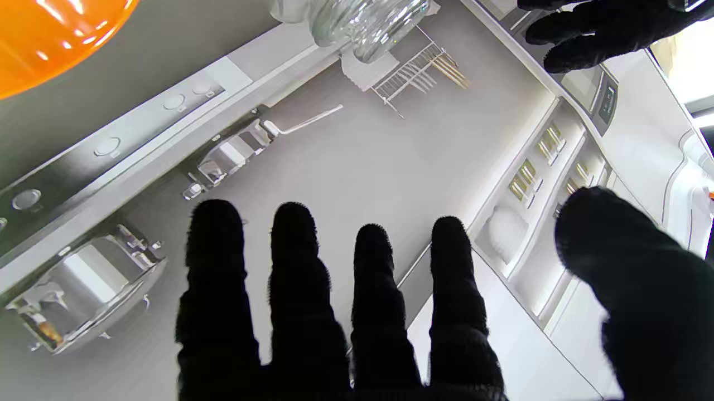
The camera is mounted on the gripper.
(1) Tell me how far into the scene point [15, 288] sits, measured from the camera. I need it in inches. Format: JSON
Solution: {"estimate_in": 13.2}
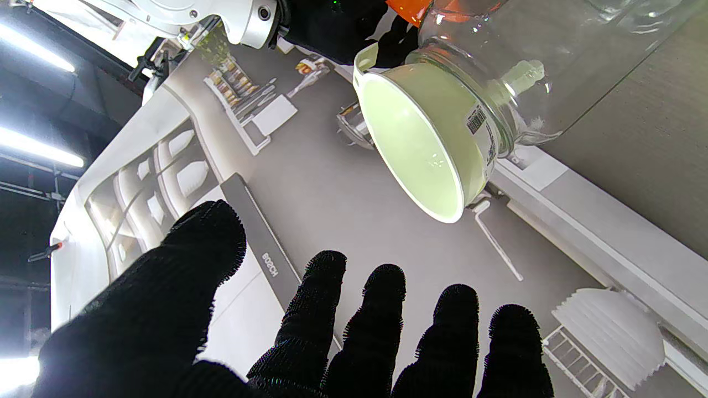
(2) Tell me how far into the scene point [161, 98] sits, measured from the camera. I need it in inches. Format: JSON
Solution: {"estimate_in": 36.8}
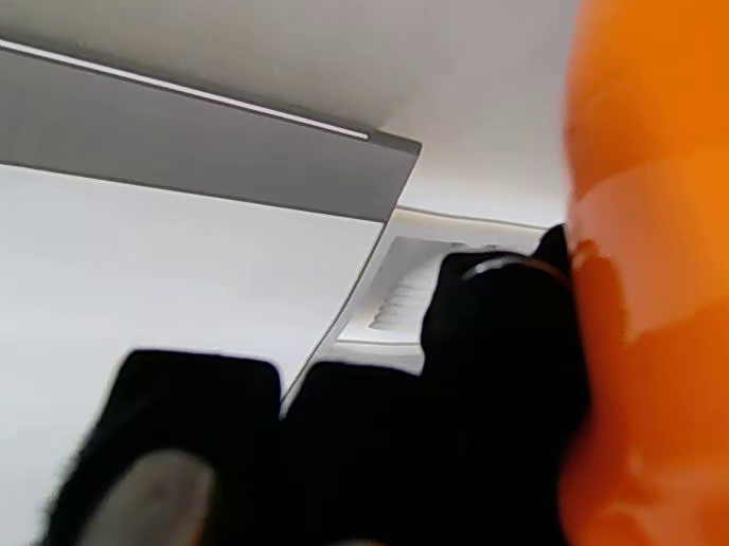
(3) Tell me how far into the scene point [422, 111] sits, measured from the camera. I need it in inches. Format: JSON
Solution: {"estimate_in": 12.7}
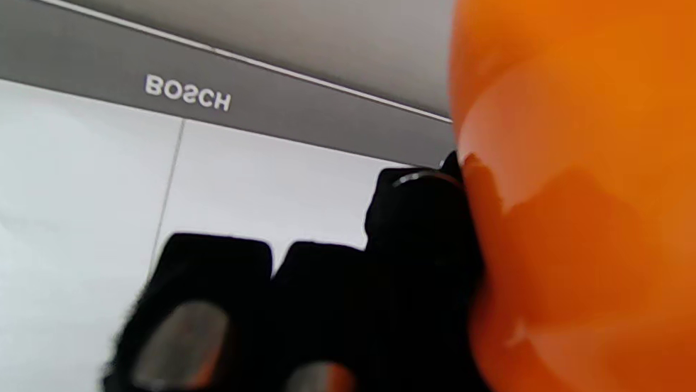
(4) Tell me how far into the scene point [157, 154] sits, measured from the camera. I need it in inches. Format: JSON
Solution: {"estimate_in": 10.3}
